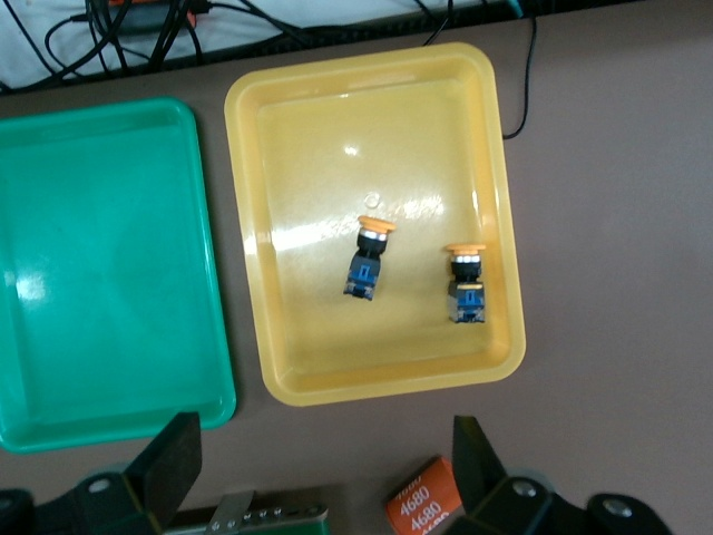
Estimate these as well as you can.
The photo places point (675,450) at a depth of 18.0 inches.
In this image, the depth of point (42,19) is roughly 17.5 inches.
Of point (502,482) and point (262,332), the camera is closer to point (502,482).
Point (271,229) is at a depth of 17.7 inches.
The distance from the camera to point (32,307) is 17.9 inches.
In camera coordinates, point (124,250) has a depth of 17.8 inches.
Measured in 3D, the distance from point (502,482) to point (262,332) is 13.7 inches.
